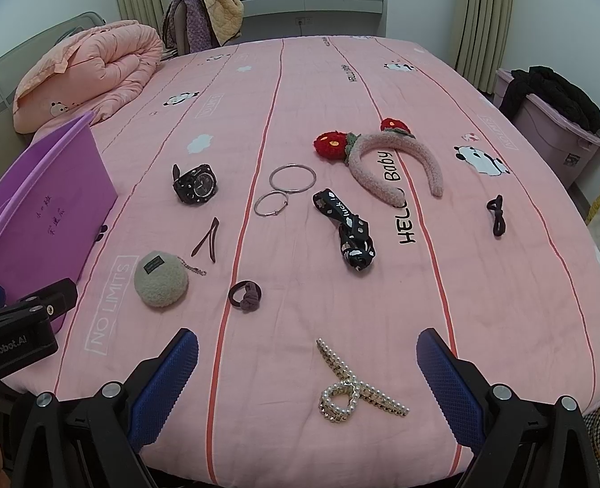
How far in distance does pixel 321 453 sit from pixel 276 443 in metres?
0.043

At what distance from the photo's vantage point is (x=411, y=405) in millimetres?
215

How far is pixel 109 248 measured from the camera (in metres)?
0.371

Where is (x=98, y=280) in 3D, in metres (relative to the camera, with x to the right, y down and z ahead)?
(-0.306, 0.049, 0.333)

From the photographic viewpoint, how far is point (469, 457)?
17.1cm

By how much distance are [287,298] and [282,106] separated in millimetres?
506

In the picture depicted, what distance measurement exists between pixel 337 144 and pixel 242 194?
17.3 centimetres

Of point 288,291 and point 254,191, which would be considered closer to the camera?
point 288,291

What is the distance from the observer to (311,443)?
20.4 cm

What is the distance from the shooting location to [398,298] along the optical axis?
0.944 feet

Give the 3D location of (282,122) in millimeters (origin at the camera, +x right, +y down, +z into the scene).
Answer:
(-38, -266, 559)

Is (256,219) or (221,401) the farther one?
(256,219)

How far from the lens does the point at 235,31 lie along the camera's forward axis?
4.848 ft

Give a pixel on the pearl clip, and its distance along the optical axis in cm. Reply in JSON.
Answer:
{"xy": [357, 388], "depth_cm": 22.6}

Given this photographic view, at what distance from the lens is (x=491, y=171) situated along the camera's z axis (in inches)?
16.20

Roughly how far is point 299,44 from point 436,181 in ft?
3.900

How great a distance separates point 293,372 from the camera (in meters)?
0.248

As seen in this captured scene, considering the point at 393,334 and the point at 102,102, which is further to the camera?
the point at 102,102
